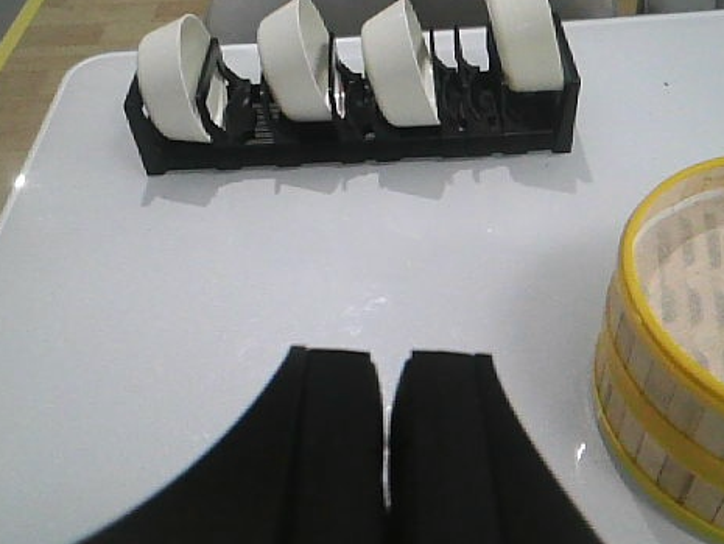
- Which object lies further away from the lens, the surface at [446, 496] or the surface at [564, 473]?
- The more distant is the surface at [564, 473].
- Depth difference? the surface at [203, 272] vs. the surface at [690, 349].
- The surface at [203, 272] sits 20.1 centimeters further back.
- Could you estimate how far the surface at [716, 482] is from the camera?
- I'd estimate 41.6 centimeters.
